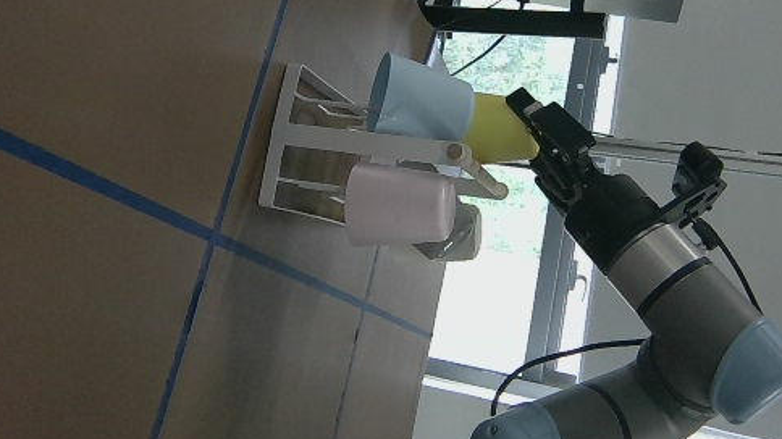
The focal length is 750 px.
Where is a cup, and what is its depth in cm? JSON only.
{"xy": [416, 100], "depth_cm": 65.8}
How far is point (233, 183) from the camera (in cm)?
61.3
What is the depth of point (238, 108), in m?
0.607
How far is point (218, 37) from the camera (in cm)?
56.6
